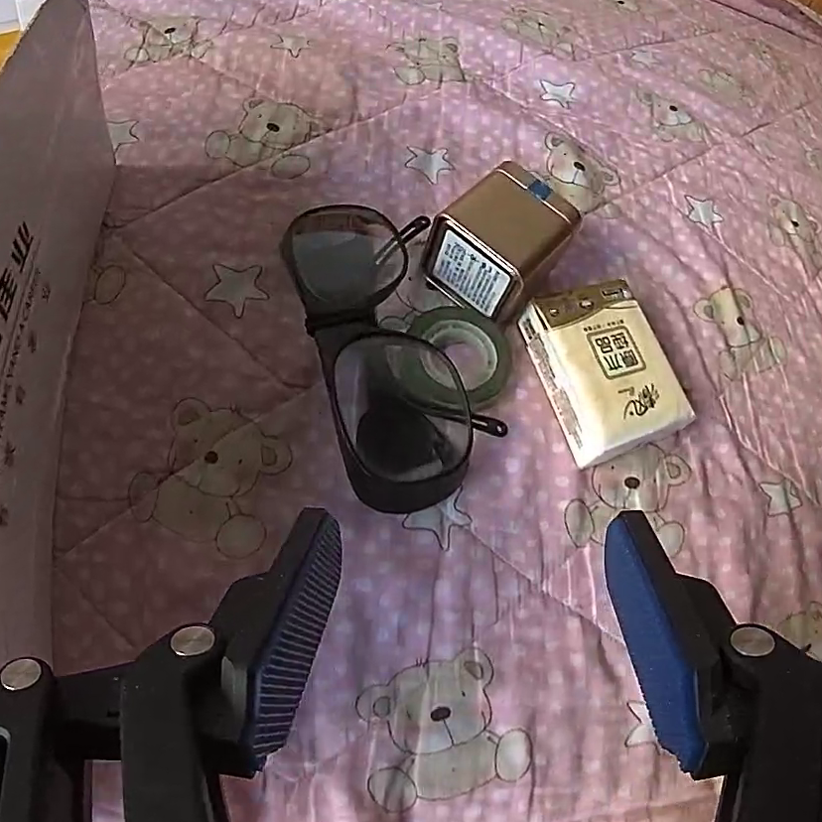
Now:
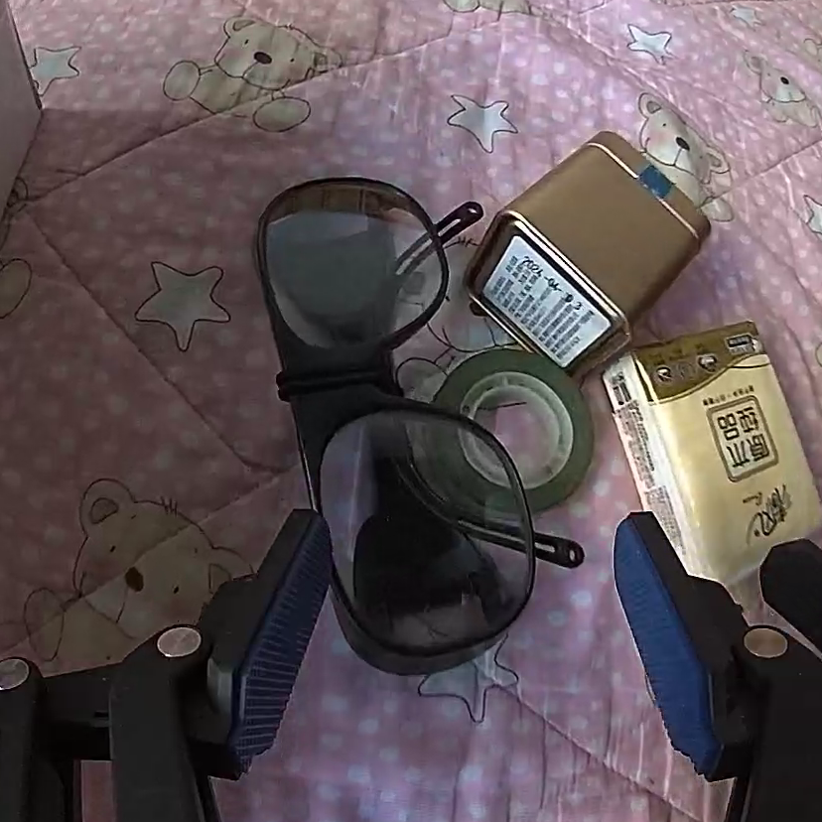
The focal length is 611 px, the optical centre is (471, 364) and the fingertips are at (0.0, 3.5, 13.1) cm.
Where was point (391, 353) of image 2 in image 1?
[374, 308]
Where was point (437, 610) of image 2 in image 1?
[412, 464]
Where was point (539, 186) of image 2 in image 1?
[462, 198]
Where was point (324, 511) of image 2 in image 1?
[337, 397]
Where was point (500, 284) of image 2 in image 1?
[442, 265]
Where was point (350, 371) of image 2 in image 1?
[349, 313]
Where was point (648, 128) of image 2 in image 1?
[552, 157]
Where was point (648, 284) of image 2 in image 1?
[533, 252]
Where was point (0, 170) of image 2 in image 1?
[98, 208]
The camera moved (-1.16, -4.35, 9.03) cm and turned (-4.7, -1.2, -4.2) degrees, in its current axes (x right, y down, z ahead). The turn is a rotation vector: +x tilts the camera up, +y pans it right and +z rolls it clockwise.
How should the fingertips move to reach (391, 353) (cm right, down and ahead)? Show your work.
Match in image 1: (374, 308)
Lens distortion: small
With the camera's turn undone = (374, 308) rotated by (4.7, 1.2, 4.2) degrees = (392, 251)
Shift in y = 251 − 353 = -102 px
Pixels from centre = 251 − 364 = -113 px
Depth = (focal length × move down − pixels from centre × move ahead) ÷ shift = (611 × (-4.35) − (-113) × 9.03) ÷ (-102) = (-2657.85 − (-1020.39)) ÷ (-102) = -1637.46 ÷ (-102) = 16.1 cm
Right of the camera = (x − centre x) × depth ÷ focal length = (391 − 471) × 16.1 ÷ 611 = -2.1 cm
Down from the camera = (y − centre y) × depth ÷ focal length = (353 − 364) × 16.1 ÷ 611 = -0.3 cm
Offset = (right, down, depth) − fingertips = (-2.1, -0.3, 16.1) − (0.0, 3.5, 13.1) = (-2.1, -3.8, 3.0) cm
Between the fingers? no
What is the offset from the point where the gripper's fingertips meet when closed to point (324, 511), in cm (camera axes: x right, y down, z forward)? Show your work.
Match in image 1: (337, 397)
Lens distortion: small
With the camera's turn undone = (337, 397) rotated by (4.7, 1.2, 4.2) degrees = (350, 337)
Shift in y = 337 − 511 = -174 px
Pixels from centre = 337 − 364 = -27 px
Depth = (focal length × move down − pixels from centre × move ahead) ÷ shift = (611 × (-4.35) − (-27) × 9.03) ÷ (-174) = (-2657.85 − (-243.81)) ÷ (-174) = -2414.04 ÷ (-174) = 13.9 cm
Right of the camera ≈ -3.5 cm
Down from the camera ≈ 3.5 cm
Offset = (right, down, depth) − fingertips = (-3.5, 3.5, 13.9) − (0.0, 3.5, 13.1) = (-3.5, 0.0, 0.8) cm
Between the fingers? maybe
